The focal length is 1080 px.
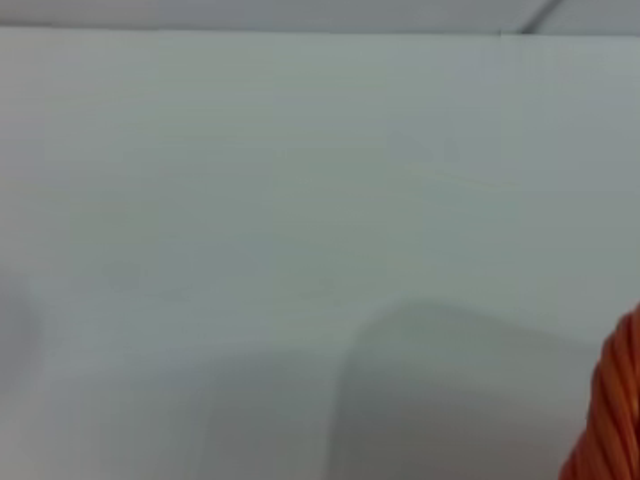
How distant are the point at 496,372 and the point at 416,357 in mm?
26

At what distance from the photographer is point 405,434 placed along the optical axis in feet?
0.958

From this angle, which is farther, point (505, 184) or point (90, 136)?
point (505, 184)

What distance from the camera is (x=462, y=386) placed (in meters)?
0.307

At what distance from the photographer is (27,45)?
0.986 feet

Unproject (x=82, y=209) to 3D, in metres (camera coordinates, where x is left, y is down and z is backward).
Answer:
(0.062, -0.008, -0.284)

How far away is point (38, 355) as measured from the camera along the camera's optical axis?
25.9 centimetres

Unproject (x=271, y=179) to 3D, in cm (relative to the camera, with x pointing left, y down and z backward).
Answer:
(1.4, -1.8, -31.5)

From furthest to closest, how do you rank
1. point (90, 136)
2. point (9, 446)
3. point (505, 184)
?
point (505, 184) > point (90, 136) > point (9, 446)

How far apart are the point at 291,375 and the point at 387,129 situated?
9.6 centimetres

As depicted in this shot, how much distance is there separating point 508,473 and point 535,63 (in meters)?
0.156

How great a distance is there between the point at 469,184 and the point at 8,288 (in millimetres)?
152

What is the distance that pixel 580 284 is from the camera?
34.5 centimetres

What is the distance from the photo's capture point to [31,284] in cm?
26.7

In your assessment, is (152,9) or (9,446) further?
(152,9)

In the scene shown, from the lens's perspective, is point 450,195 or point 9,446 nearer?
point 9,446

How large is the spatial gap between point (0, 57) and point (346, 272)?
4.44 inches

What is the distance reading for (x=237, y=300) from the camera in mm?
290

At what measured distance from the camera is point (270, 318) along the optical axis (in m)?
0.291

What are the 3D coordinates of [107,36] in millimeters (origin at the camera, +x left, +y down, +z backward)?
(62, -59, -314)

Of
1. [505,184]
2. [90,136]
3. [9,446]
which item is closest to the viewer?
[9,446]

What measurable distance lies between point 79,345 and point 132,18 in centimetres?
10.5

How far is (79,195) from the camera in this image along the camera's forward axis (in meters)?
0.285
